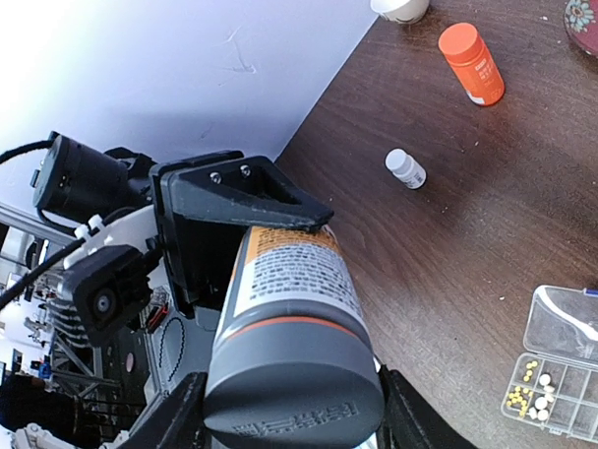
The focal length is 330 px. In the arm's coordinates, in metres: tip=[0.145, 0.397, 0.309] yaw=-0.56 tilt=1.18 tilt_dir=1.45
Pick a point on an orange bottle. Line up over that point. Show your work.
Orange bottle: at (461, 44)
Spot straight below the gripper: (293, 388)
Gap right in the image ≈ 0.099 m
Gap up in the image ≈ 0.317 m
Image right, in the arm's axes = (cos(yaw), sin(yaw)) = (cos(-0.56), sin(-0.56)) = (0.847, -0.531)
Image up, in the arm's axes = (-sin(yaw), cos(yaw)) = (0.531, 0.847)
Move = gap right × image right + gap up × image up = 0.099 × (0.847, -0.531) + 0.317 × (0.531, 0.847) = (0.252, 0.216) m
Target = tip + move = (0.145, 0.397) + (0.252, 0.216) = (0.397, 0.613) m
Distance to move = √(0.252² + 0.216²) = 0.332 m
Already lined up (within 0.02 m)? 0.332 ≥ 0.02, so no
